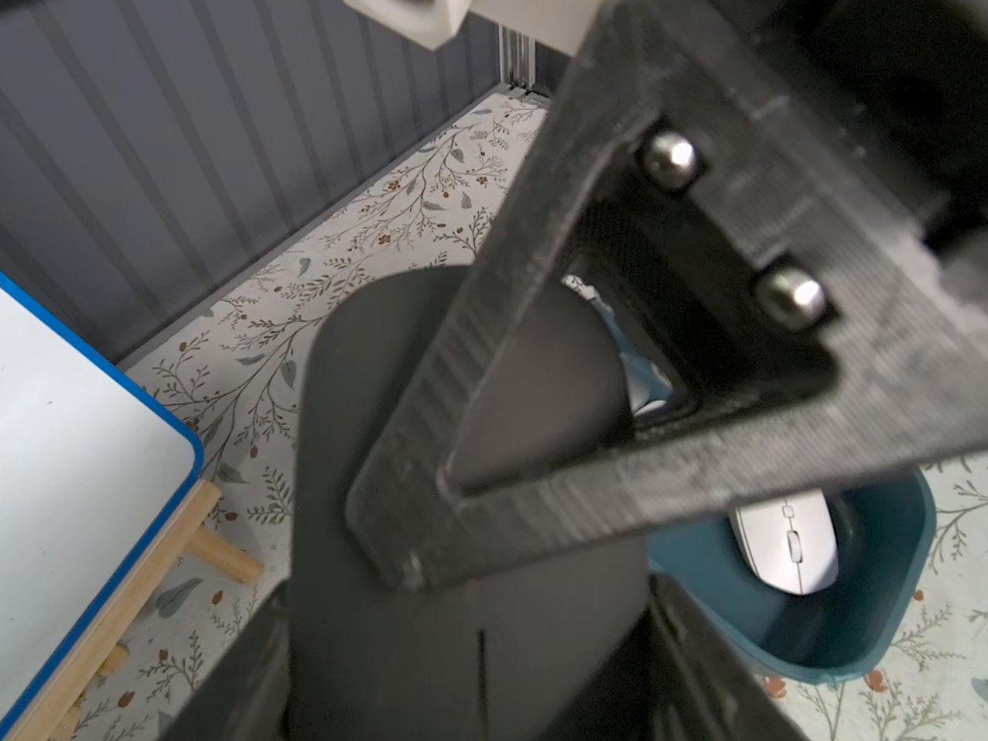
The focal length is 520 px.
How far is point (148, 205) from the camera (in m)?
0.50
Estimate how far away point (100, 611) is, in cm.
28.4
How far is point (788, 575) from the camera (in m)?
0.32
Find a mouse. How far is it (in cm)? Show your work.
Pixel: (777, 551)
Edge pixels: (745, 558), (835, 535)
Size in pixels = sqrt((835 - 745)^2 + (558 - 535)^2) = 93 px
Actual size: about 5.9 cm
Depth = focal length * actual size / size in pixels = 520 * 5.9 / 93 = 33.0 cm
